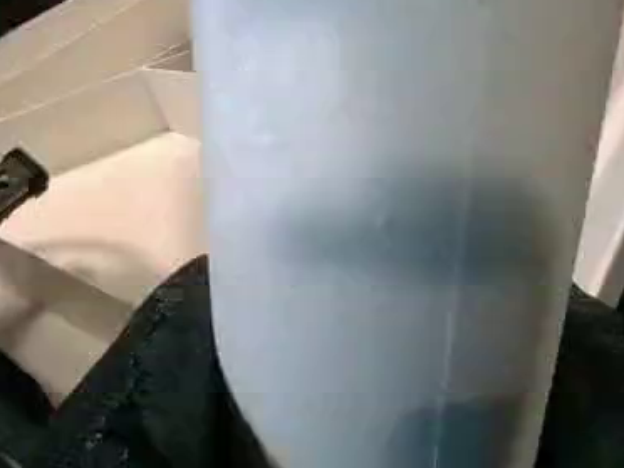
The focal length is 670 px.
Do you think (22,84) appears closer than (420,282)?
No

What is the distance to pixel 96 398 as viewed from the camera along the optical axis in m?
0.07

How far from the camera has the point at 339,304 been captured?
0.06 meters

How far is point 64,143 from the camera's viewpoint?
0.37 meters

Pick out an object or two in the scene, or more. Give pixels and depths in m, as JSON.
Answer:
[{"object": "upright white tubular leg", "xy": [391, 197], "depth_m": 0.058}]

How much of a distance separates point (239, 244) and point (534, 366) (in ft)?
0.11

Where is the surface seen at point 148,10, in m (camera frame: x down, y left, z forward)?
(-0.143, 0.105, 0.425)

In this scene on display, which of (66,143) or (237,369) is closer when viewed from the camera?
(237,369)

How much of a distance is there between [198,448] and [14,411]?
5.96 inches

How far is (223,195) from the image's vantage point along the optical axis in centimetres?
6.7

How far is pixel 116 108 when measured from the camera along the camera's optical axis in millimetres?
375

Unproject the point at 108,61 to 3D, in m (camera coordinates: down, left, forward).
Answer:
(-0.107, 0.126, 0.409)

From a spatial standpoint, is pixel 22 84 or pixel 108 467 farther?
pixel 22 84

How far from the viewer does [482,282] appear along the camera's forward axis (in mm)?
61

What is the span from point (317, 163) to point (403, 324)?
1.7cm

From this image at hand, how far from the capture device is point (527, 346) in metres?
0.07

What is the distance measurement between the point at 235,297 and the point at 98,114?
331mm

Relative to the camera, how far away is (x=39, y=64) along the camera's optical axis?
392 mm
